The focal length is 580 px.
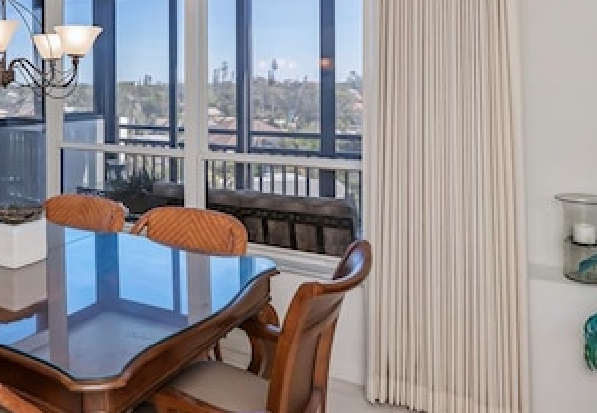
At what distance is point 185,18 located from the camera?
321cm

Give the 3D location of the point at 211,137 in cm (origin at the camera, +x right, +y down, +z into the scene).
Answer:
(-53, -41, 337)

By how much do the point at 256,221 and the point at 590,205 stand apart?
1560 mm

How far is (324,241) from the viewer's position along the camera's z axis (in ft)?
10.6

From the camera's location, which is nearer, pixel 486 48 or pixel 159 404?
pixel 159 404

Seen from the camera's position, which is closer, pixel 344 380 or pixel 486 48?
pixel 486 48

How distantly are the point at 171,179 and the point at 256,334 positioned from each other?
1.68 meters

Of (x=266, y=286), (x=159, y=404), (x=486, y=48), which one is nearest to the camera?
(x=159, y=404)

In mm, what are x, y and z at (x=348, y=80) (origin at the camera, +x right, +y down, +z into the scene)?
(246, -683, 3173)

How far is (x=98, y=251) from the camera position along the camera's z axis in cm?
232

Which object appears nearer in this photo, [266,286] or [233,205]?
[266,286]

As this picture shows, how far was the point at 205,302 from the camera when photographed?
1.83 m

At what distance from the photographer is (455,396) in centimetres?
284

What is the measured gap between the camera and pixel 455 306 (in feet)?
9.15

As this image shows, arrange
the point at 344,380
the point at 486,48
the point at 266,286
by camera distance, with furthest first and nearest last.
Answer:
the point at 344,380, the point at 486,48, the point at 266,286

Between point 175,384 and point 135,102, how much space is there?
7.57ft

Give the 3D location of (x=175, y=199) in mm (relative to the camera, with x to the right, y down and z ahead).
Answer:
(-773, -43, 3534)

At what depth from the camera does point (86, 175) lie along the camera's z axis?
381 centimetres

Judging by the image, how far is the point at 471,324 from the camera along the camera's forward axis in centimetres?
278

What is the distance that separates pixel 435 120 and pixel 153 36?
75.5 inches

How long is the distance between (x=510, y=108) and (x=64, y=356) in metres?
2.02

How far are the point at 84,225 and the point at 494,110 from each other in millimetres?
1967

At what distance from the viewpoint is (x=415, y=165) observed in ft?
9.15
